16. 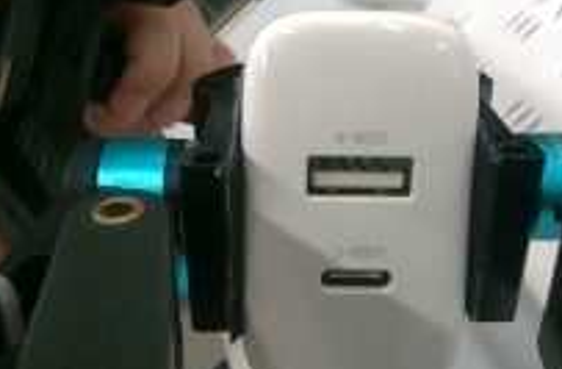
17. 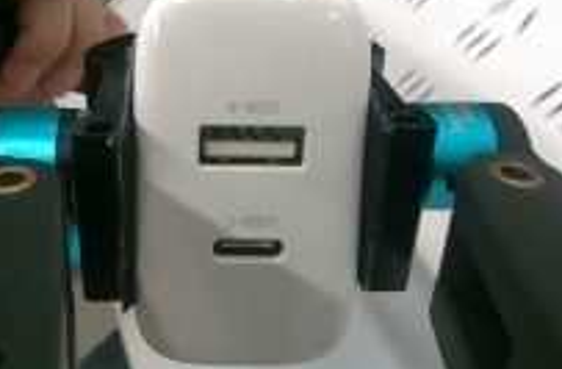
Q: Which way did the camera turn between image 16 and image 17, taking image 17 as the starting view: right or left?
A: left
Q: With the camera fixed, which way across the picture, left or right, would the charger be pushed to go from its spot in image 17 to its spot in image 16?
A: right
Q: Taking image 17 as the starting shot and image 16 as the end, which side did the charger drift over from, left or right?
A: left
